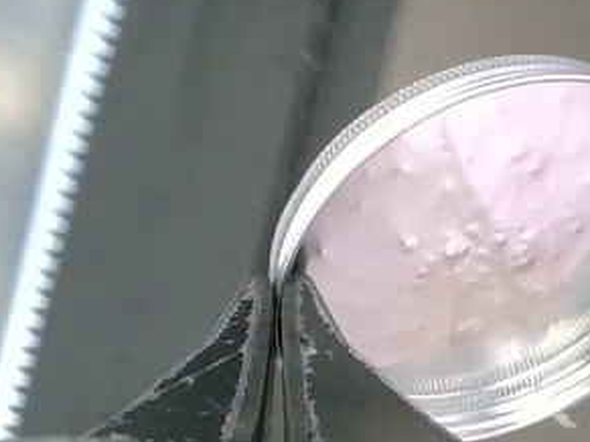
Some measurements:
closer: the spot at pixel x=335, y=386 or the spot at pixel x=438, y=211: the spot at pixel x=335, y=386
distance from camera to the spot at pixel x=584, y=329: 17 centimetres
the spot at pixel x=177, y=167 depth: 42 centimetres
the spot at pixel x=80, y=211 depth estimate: 43 centimetres
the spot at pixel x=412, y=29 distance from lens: 40 centimetres
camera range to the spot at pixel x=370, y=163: 14 centimetres
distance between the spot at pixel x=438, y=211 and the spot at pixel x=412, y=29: 27 centimetres
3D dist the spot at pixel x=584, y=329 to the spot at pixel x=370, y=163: 6 centimetres
